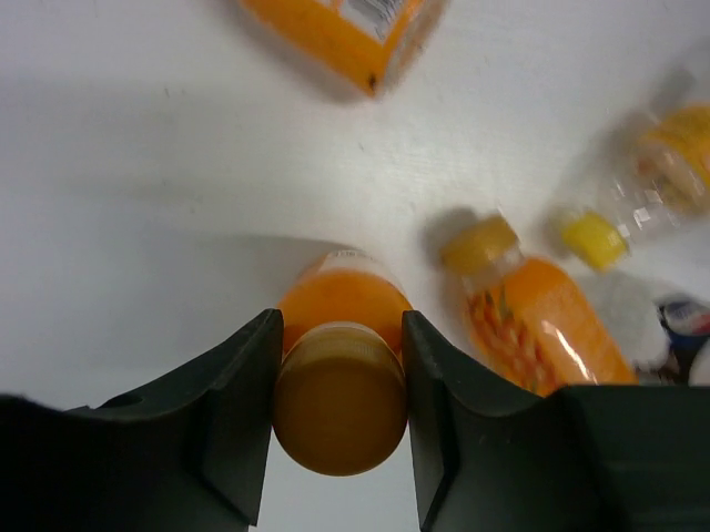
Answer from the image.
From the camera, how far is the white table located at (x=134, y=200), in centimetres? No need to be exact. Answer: 22 centimetres.
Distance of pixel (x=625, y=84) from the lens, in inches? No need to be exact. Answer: 10 inches.
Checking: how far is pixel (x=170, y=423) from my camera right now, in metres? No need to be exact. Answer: 0.06 metres.
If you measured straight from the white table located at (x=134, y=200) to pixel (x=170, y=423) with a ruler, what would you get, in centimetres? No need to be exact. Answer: 19 centimetres.
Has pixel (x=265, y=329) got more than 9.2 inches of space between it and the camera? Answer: No.
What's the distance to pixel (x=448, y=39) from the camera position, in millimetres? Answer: 224 millimetres.
